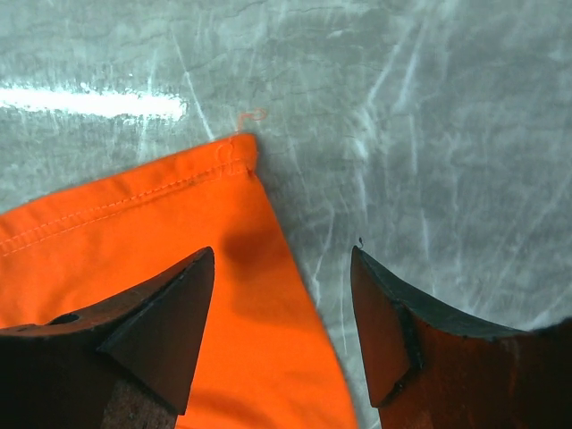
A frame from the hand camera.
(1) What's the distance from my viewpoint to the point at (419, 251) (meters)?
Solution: ~0.173 meters.
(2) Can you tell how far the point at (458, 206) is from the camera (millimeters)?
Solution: ~167 millimeters.
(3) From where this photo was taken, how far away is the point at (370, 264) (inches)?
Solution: ~4.8 inches.
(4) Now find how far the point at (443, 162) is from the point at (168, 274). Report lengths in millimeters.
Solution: ~126 millimeters.
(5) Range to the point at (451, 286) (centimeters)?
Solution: ~18.0 centimeters.
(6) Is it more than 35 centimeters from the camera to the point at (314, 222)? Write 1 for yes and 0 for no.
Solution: 0
